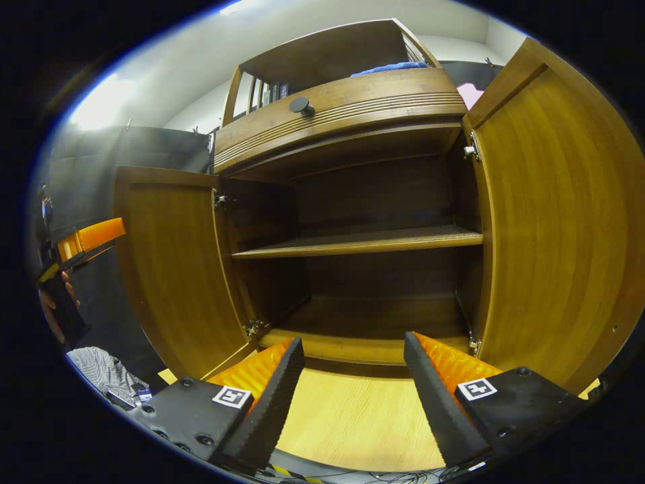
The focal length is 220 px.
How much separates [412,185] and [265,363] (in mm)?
625

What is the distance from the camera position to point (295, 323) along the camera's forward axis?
0.612 meters

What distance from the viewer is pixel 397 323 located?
52.3 cm

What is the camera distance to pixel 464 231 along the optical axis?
1.116ft

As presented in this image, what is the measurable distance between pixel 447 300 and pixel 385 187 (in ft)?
1.488

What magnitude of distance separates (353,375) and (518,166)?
0.578m

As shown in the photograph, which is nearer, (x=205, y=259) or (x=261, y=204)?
(x=205, y=259)

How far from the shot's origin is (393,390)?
350 millimetres

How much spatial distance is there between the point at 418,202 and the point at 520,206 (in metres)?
0.446

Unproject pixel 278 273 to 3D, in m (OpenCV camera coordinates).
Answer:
(-0.138, 0.111, 0.652)

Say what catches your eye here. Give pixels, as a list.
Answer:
- bare inner shelf [358, 242]

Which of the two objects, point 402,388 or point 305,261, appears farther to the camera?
point 305,261

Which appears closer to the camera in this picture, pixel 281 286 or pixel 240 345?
pixel 240 345

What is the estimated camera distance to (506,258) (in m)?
0.197

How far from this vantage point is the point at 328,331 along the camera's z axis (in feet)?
1.790

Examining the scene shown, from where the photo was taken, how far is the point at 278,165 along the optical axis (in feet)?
1.526

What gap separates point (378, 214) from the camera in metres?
0.639

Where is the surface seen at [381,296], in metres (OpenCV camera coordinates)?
(0.203, 0.216, 0.699)
